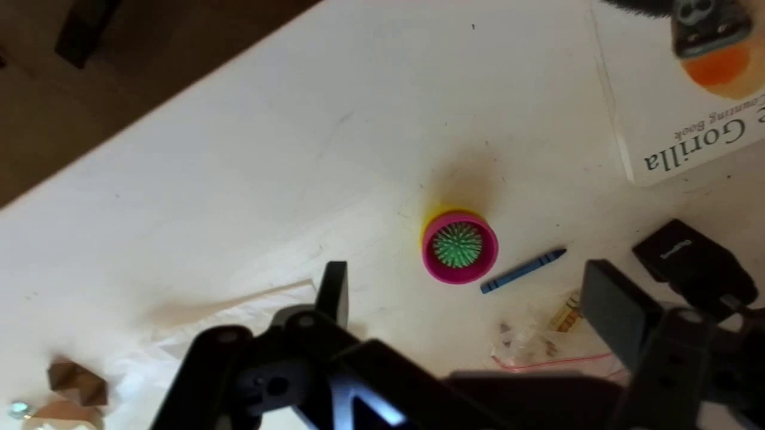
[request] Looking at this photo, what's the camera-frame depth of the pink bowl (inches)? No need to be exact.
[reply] 14
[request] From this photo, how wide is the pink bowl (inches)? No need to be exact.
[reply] 2
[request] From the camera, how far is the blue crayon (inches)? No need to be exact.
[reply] 16
